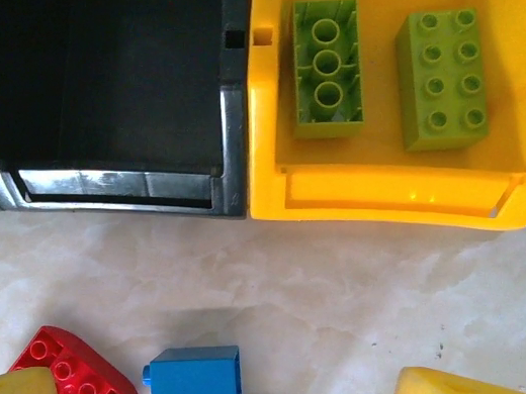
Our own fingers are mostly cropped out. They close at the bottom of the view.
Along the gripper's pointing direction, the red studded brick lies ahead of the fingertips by 7cm.
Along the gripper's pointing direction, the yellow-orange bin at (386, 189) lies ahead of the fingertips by 9cm.
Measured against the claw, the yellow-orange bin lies right.
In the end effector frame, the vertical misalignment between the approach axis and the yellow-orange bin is 2cm up.
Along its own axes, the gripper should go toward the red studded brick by 7cm to the left and 8cm down.
